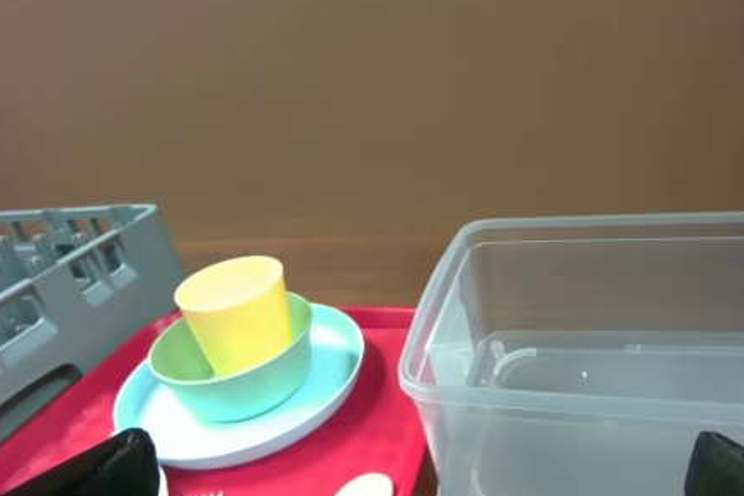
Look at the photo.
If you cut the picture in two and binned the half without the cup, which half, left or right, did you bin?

right

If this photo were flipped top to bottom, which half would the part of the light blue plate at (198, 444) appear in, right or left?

left

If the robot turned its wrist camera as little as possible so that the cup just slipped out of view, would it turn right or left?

right

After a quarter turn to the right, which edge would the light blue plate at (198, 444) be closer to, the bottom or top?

top

